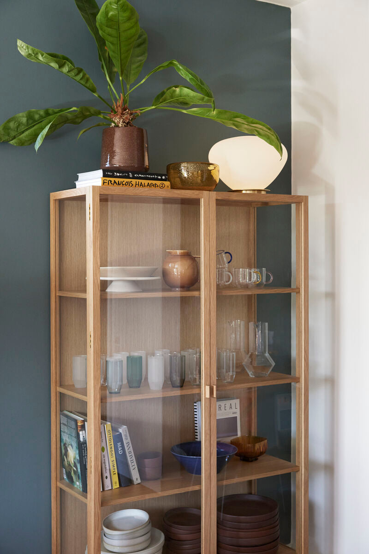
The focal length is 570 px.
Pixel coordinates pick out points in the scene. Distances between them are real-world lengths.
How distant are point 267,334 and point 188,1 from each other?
150 centimetres

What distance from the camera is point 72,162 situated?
2.25 meters

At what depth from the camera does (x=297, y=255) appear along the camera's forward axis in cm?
238

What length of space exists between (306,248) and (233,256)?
367mm

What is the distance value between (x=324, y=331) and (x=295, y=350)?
288 mm

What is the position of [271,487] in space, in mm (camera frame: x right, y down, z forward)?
(359, 870, 2340)

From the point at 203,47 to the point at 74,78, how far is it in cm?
77

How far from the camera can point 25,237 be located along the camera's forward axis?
7.10ft

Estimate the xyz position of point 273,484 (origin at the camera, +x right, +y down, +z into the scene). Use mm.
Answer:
(370, 861, 2346)

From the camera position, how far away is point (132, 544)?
6.58ft

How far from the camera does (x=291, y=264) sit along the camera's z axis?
2.38 meters

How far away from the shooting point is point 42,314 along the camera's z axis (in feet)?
7.20

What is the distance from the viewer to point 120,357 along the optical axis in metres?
2.01

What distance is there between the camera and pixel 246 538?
2205mm

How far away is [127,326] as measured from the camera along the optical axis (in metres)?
2.01

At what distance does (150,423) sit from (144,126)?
122cm

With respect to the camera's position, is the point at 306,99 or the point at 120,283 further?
the point at 306,99

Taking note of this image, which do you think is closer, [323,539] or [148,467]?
[148,467]

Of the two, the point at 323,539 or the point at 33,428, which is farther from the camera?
the point at 323,539

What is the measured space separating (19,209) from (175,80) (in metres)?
0.91

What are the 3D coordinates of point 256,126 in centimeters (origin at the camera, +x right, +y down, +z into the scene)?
(27, -55, 208)
